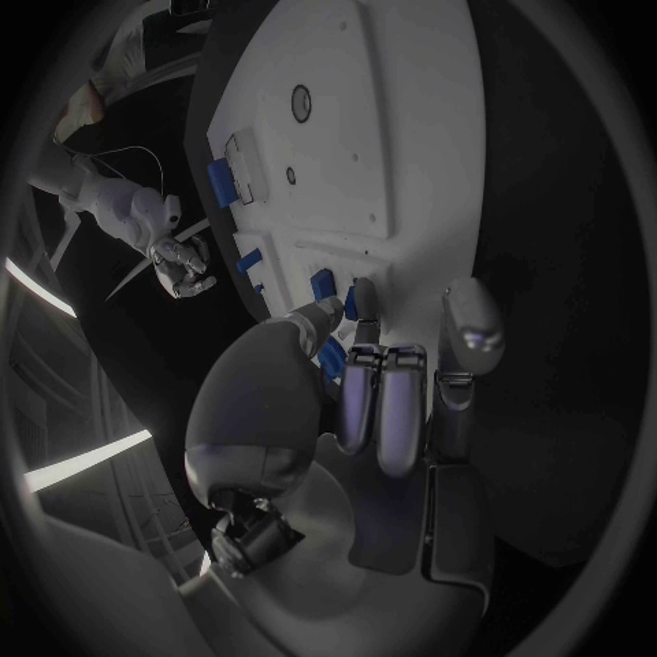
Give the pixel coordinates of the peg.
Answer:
(351, 301)

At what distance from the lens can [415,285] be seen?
0.385ft

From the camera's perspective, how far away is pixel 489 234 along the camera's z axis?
6.9 cm

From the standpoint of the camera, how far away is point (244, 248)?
0.304 meters

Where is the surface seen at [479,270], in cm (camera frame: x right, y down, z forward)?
(8.5, -2.7, 8.4)

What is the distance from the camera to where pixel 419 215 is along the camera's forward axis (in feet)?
0.299

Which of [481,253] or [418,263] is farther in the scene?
[418,263]

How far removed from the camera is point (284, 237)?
0.696 ft

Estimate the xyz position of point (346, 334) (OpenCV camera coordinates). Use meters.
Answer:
(0.016, 0.004, 0.192)

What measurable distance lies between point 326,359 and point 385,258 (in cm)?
15.3

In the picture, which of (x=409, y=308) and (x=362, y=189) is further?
(x=409, y=308)

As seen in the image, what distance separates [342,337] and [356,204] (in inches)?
4.32

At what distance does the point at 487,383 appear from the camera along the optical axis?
0.111 m

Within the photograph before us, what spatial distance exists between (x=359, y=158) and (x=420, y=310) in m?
0.090

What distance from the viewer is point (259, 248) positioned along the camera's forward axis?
0.249 metres

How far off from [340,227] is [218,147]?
0.280 metres

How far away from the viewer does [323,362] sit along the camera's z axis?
26.0 centimetres

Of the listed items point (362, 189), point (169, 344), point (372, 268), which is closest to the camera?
point (362, 189)
